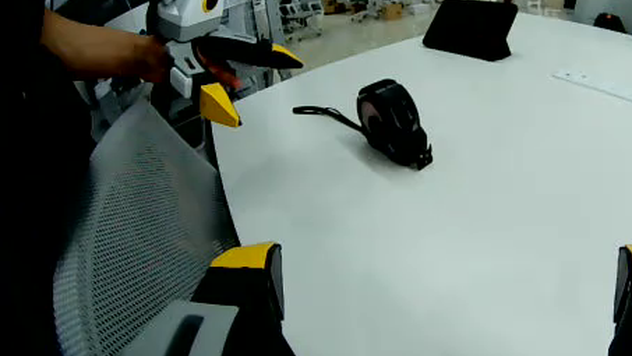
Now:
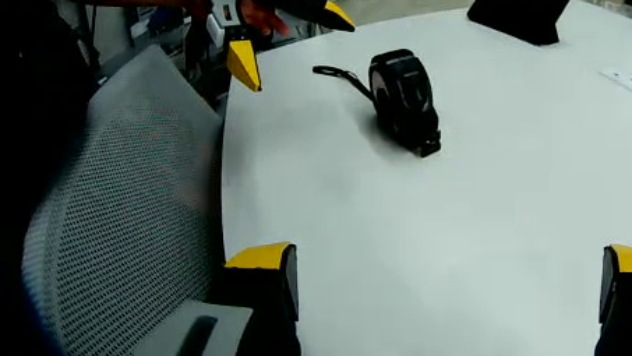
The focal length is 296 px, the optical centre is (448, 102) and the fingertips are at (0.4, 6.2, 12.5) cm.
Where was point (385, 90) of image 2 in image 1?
[378, 116]
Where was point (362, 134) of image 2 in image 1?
[357, 160]
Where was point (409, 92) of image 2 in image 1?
[401, 114]
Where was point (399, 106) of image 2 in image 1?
[392, 128]
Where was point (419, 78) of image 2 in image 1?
[407, 102]
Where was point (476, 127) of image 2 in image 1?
[458, 139]
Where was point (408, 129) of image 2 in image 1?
[401, 148]
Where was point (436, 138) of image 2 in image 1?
[428, 151]
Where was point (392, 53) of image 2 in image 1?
[378, 84]
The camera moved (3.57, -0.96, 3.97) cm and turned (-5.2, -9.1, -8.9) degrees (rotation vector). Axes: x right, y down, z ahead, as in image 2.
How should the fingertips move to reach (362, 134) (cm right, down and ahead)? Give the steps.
In image 1: (357, 160)
Lens distortion: small
Corrected for the turn = (357, 160) rotated by (5.2, 9.1, 8.9) degrees = (402, 121)
Shift in x = 402 − 362 = 40 px
Pixels from centre = 402 − 448 = -46 px
Depth = (focal length × move right − pixels from centre × move ahead) ÷ shift = (296 × 3.57 − (-46) × 3.97) ÷ 40 = (1056.72 − (-182.62)) ÷ 40 = 1239.34 ÷ 40 = 31.0 cm
Right of the camera ≈ -9.4 cm
Down from the camera ≈ 3.5 cm
From the fingertips = (right, down, depth) − fingertips = (-9.4, 3.5, 31.0) − (0.4, 6.2, 12.5) = (-9.8, -2.7, 18.5) cm
Between the fingers? no
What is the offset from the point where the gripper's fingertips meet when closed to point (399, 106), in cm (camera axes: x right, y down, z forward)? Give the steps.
In image 1: (392, 128)
Lens distortion: small
Corrected for the turn = (392, 128) rotated by (5.2, 9.1, 8.9) degrees = (438, 96)
Shift in x = 438 − 399 = 39 px
Pixels from centre = 438 − 448 = -10 px
Depth = (focal length × move right − pixels from centre × move ahead) ÷ shift = (296 × 3.57 − (-10) × 3.97) ÷ 39 = (1056.72 − (-39.7)) ÷ 39 = 1096.42 ÷ 39 = 28.1 cm
Right of the camera = (x − centre x) × depth ÷ focal length = (399 − 448) × 28.1 ÷ 296 = -4.7 cm
Down from the camera = (y − centre y) × depth ÷ focal length = (106 − 102) × 28.1 ÷ 296 = 0.4 cm
From the fingertips = (right, down, depth) − fingertips = (-4.7, 0.4, 28.1) − (0.4, 6.2, 12.5) = (-5.1, -5.8, 15.6) cm
Between the fingers? no
